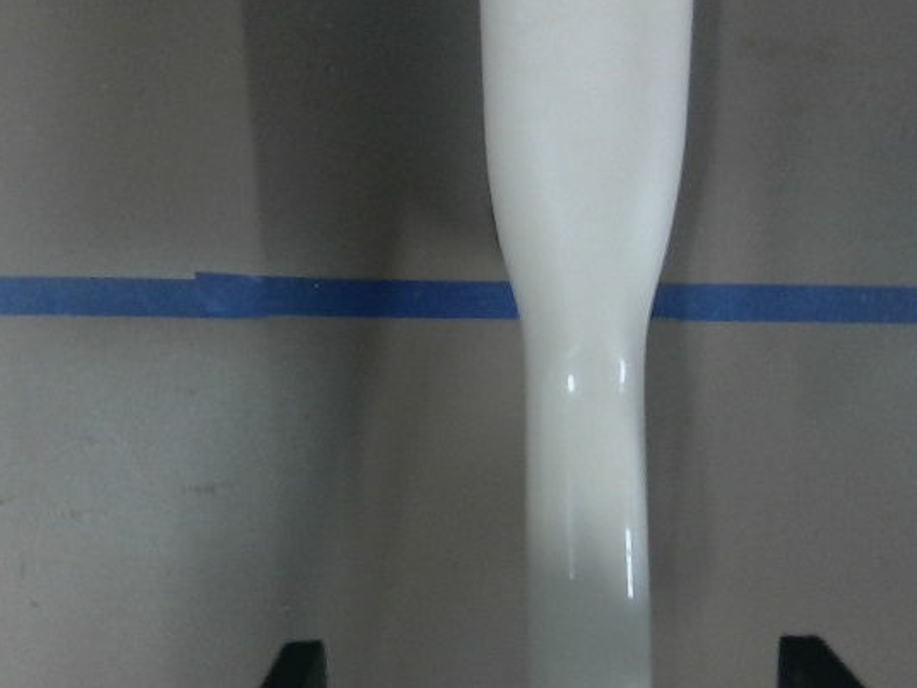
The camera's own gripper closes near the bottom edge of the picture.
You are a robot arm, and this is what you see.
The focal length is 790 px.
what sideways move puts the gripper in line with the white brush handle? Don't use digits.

four millimetres to the right

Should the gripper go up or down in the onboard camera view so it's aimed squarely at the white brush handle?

up

